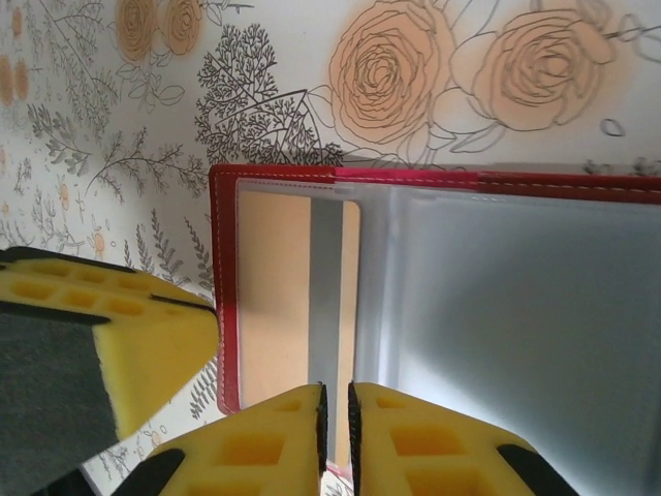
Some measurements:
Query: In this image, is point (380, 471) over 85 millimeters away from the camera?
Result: No
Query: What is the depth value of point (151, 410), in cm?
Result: Roughly 11.6 centimeters.
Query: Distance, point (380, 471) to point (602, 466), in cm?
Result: About 5.9 centimeters.
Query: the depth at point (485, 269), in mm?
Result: Around 98 millimeters.
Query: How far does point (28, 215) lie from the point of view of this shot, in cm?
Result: It's about 32.7 centimeters away.
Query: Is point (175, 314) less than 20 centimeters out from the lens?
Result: Yes
